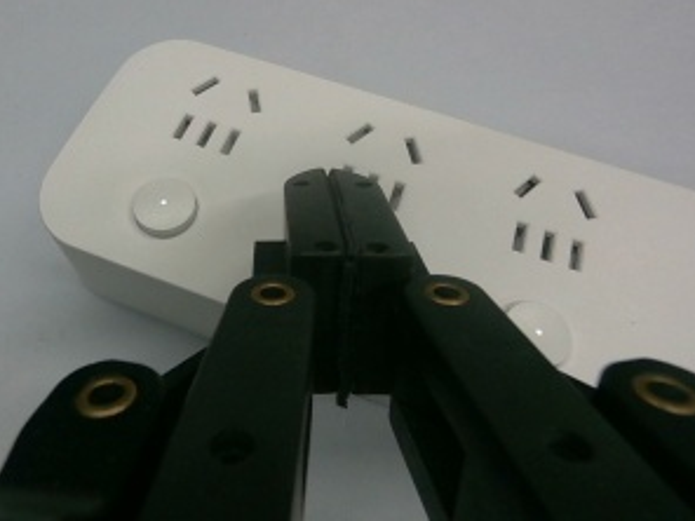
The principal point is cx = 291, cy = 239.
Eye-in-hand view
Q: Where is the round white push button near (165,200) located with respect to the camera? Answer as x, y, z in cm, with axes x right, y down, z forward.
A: (-3.0, -0.9, 12.1)
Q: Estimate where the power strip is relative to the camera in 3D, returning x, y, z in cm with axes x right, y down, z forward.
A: (7.9, 0.7, 11.7)
